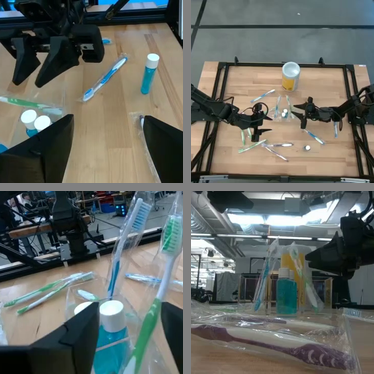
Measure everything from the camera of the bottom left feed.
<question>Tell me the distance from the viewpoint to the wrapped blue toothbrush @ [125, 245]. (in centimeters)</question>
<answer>17.6 centimeters</answer>
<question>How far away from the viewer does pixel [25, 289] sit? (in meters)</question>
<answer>0.470 meters</answer>
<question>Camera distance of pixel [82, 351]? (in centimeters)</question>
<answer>7.1 centimeters</answer>
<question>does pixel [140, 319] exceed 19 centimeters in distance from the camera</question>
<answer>yes</answer>
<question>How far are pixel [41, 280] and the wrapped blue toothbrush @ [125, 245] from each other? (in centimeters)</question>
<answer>36.7 centimeters</answer>
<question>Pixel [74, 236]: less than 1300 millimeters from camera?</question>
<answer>yes</answer>
